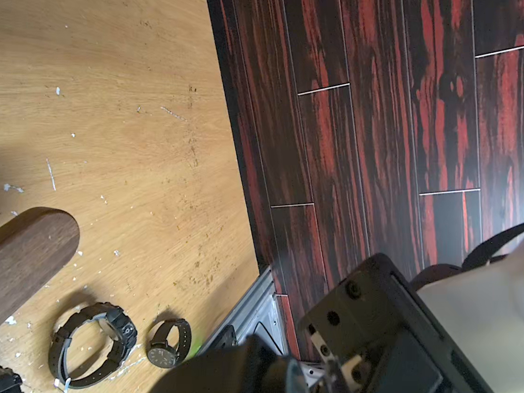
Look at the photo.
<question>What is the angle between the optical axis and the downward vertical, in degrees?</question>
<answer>Roughly 64°</answer>
